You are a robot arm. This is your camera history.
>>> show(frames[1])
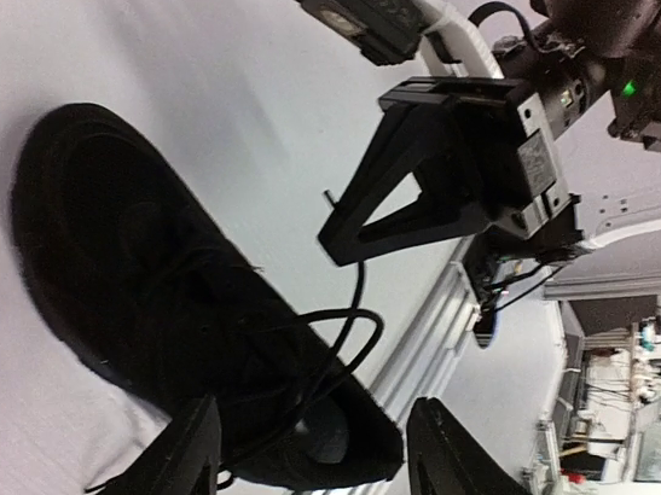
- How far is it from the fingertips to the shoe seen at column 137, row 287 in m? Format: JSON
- {"estimate_m": 0.110}
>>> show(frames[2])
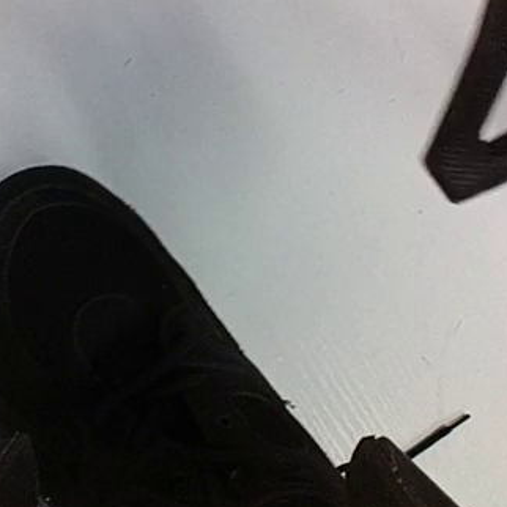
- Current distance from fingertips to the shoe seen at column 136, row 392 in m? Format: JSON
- {"estimate_m": 0.069}
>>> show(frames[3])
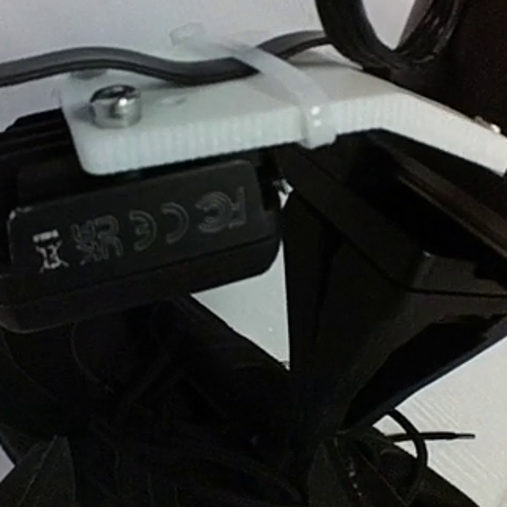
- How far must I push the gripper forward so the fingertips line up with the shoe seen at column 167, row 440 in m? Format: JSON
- {"estimate_m": 0.051}
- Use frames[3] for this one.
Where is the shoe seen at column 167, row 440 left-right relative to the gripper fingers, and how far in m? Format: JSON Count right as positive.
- {"right_m": -0.011}
